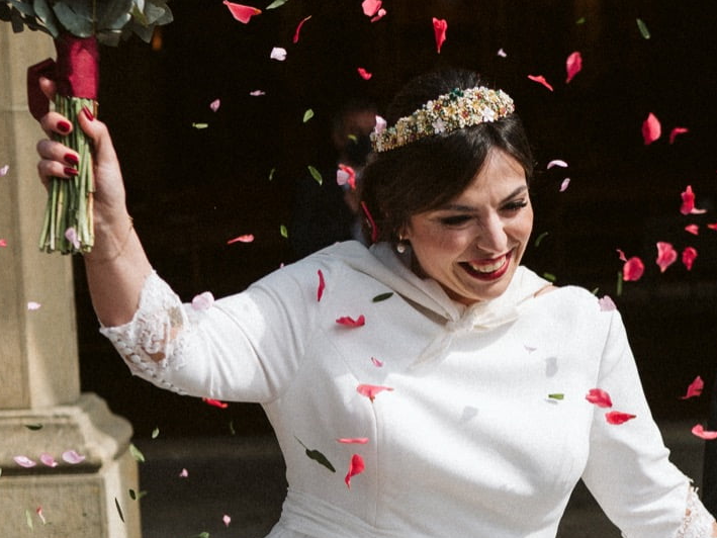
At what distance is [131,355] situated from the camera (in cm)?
242

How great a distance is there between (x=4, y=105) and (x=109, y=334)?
2660 millimetres

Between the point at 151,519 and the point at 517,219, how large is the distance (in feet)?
15.6

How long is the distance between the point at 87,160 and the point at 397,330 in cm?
57

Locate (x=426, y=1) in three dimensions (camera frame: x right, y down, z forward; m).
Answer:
(0.45, -1.74, 10.95)

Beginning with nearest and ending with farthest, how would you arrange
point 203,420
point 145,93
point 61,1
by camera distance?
point 61,1 → point 203,420 → point 145,93

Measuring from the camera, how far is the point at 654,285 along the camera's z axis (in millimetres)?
11035

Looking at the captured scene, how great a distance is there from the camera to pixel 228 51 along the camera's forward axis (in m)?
11.0

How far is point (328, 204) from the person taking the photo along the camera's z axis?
228 inches

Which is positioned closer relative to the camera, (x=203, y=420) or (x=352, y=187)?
(x=352, y=187)

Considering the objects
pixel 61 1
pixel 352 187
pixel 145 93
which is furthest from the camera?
pixel 145 93

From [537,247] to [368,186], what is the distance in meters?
7.54

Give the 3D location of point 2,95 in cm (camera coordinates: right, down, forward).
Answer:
(-100, -49, 495)

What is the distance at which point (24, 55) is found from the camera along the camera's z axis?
4980mm

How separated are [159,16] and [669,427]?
19.5ft

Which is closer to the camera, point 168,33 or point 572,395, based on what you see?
point 572,395

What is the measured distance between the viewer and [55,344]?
5111mm

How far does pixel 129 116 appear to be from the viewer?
34.6 ft

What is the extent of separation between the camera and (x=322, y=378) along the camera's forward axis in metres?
2.58

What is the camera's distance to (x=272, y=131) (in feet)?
36.5

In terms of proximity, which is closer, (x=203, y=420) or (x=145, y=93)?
(x=203, y=420)

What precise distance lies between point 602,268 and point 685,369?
1.69 m

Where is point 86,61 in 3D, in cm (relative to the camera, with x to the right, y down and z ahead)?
(-37, -28, 236)
